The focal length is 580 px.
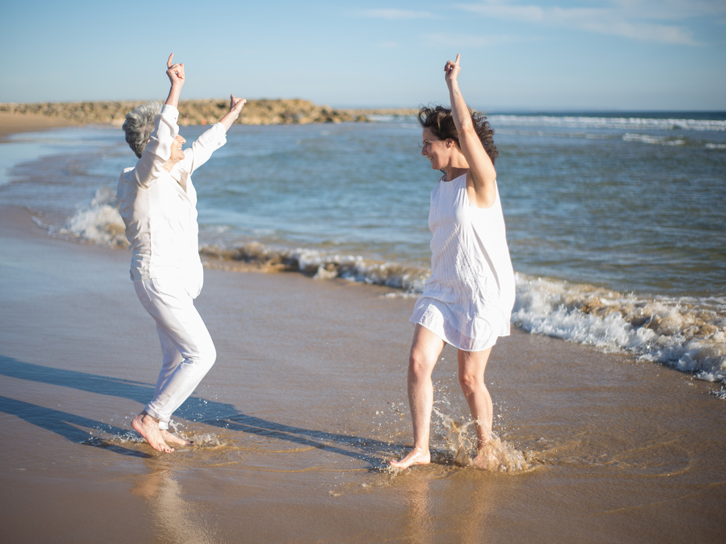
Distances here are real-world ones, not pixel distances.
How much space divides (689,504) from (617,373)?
1873mm

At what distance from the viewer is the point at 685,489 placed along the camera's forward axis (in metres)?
3.04

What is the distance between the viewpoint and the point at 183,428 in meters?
3.67

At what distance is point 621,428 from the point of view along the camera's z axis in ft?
12.3

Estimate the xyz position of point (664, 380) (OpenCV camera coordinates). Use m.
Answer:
(2.36, 0.85, 4.55)

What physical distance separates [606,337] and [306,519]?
12.2ft

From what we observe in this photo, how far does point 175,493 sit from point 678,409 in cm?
336

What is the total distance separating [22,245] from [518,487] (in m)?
8.53

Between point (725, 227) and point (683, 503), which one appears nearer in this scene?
point (683, 503)

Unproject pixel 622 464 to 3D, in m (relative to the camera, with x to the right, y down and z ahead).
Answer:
(1.47, 1.10, 3.30)

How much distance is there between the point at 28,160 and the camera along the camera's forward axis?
2227 cm

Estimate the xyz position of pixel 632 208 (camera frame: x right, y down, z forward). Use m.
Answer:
(6.40, -1.51, 13.80)

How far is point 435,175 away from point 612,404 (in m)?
17.5

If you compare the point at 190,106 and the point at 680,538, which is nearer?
the point at 680,538

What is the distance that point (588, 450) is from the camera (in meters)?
3.46

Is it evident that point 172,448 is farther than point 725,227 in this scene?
No

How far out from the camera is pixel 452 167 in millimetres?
3060

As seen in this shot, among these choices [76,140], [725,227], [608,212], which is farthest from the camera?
[76,140]

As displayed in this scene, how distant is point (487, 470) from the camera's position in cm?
320

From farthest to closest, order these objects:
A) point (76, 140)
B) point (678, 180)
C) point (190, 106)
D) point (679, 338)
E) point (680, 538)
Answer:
point (190, 106), point (76, 140), point (678, 180), point (679, 338), point (680, 538)

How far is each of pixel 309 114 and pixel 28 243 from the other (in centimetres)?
7063

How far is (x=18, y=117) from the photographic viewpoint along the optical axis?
55151mm

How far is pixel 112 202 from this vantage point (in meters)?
13.7
